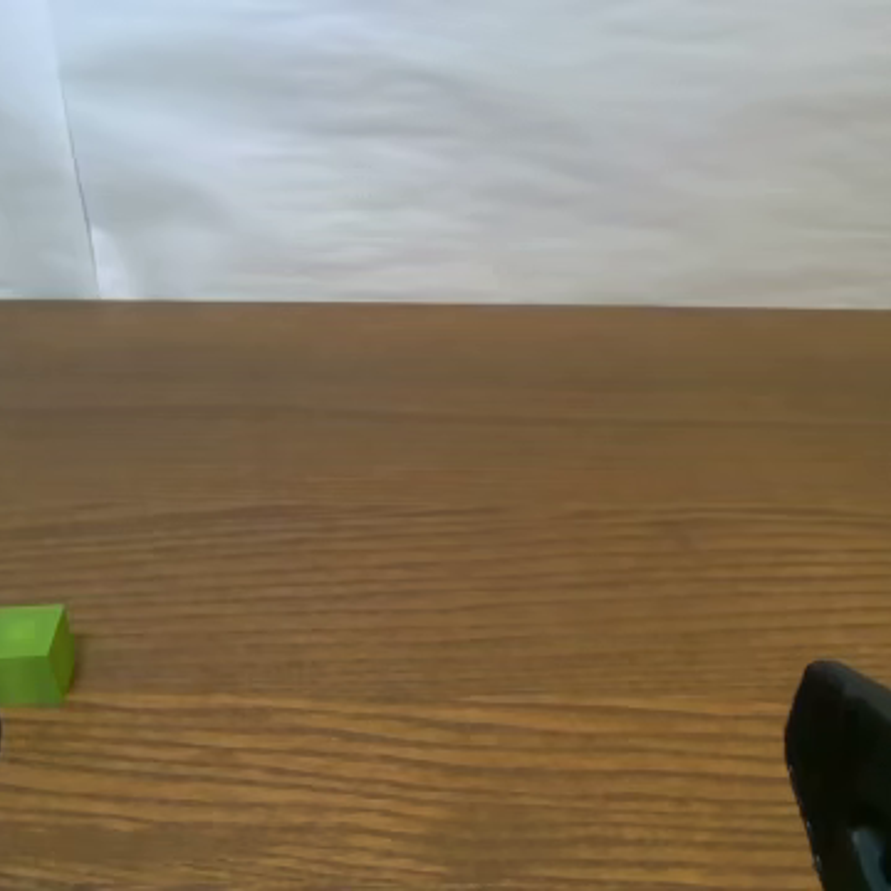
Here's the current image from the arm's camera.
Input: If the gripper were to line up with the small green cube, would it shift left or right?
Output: left
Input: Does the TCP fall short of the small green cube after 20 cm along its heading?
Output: nope
